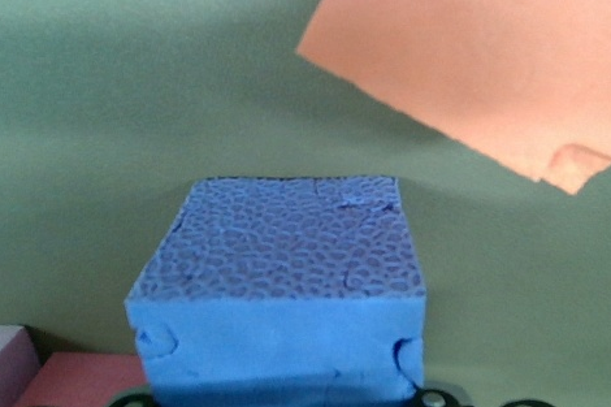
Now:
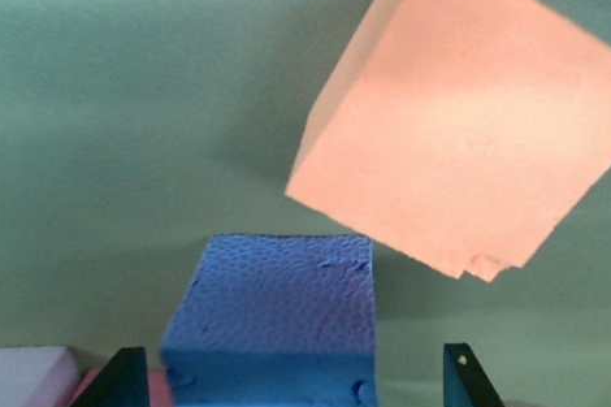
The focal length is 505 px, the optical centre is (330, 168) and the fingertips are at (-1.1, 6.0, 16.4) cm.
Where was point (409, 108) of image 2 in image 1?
out of view
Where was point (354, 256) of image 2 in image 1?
[378, 196]
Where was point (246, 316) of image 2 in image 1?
[244, 261]
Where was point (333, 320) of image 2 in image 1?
[362, 263]
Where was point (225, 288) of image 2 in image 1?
[215, 232]
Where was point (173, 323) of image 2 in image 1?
[146, 272]
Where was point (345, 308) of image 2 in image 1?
[375, 250]
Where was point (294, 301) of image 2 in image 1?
[307, 243]
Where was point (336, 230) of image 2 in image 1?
[352, 169]
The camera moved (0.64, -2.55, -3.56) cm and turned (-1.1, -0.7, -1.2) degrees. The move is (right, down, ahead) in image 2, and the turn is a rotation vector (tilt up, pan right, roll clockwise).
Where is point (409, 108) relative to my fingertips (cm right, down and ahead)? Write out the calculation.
Same point in image 1: out of view, so can't triangulate
Estimated depth ≈ 10.6 cm
Right of the camera = (x − centre x) × depth / focal length = (409 − 330) × 10.6 / 505 = 1.7 cm
Down from the camera = (y − centre y) × depth / focal length = (108 − 168) × 10.6 / 505 = -1.3 cm
From the fingertips = (right, down, depth) − fingertips = (1.7, -1.3, 10.6) − (-1.1, 6.0, 16.4) = (2.8, -7.3, -5.8) cm
Between the fingers? no
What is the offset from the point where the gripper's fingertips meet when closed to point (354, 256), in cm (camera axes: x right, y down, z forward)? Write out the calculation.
Same point in image 1: (378, 196)
Lens distortion: small
Without the rotation = (378, 196) rotated by (1.1, 0.7, 1.2) degrees = (384, 187)
Disparity in y = 187 − 256 = -69 px
Pixels from centre = 187 − 168 = 19 px
Depth = (focal length × move down − pixels from centre × move ahead) / disparity = (505 × (-2.55) − 19 × (-3.56)) / (-69) = (-1287.75 − (-67.64)) / (-69) = -1220.11 / (-69) = 17.7 cm
Right of the camera = (x − centre x) × depth / focal length = (354 − 330) × 17.7 / 505 = 0.8 cm
Down from the camera = (y − centre y) × depth / focal length = (256 − 168) × 17.7 / 505 = 3.1 cm
From the fingertips = (right, down, depth) − fingertips = (0.8, 3.1, 17.7) − (-1.1, 6.0, 16.4) = (1.9, -2.9, 1.3) cm
Between the fingers? no
